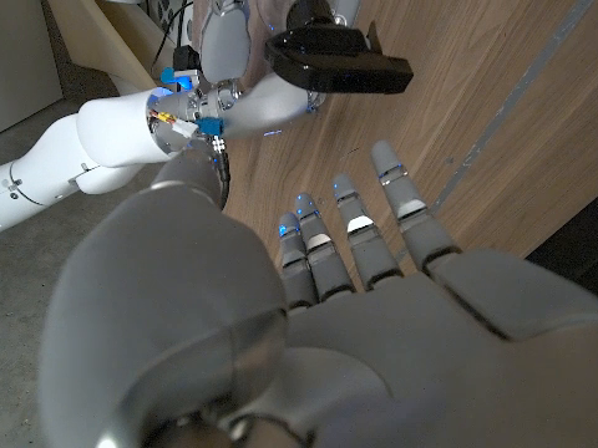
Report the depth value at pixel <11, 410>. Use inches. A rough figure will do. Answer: 24 inches.
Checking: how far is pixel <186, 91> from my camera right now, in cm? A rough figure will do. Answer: 29 centimeters.
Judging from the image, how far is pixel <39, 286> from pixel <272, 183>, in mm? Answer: 755 millimeters.
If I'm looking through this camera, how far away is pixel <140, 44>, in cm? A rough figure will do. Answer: 93 centimeters.
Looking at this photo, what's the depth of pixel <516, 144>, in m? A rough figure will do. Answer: 0.46 meters.
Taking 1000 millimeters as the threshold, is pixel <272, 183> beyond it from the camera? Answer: No.
